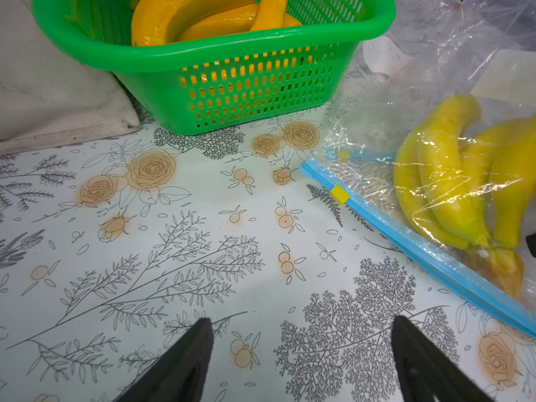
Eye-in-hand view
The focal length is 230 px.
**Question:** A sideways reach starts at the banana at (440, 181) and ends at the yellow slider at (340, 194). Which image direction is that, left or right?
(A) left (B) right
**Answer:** A

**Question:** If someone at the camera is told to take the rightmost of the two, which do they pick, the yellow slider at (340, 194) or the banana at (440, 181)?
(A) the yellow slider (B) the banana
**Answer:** B

